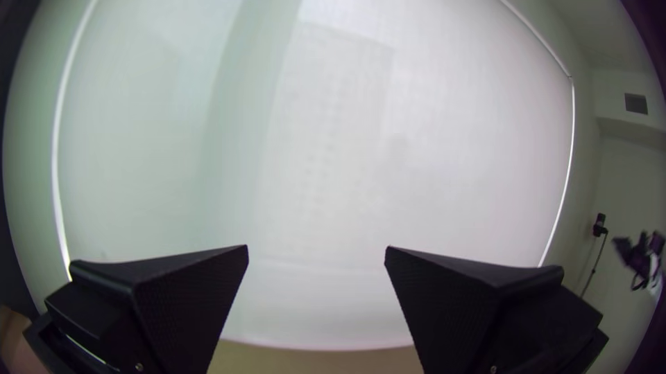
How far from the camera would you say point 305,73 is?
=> About 0.430 m from the camera.
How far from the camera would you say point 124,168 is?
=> About 0.405 m from the camera.
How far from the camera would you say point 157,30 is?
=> About 0.353 m from the camera.
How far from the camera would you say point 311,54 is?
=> About 0.423 m from the camera.
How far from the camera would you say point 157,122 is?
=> About 0.402 m from the camera.
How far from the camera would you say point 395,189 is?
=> About 0.512 m from the camera.
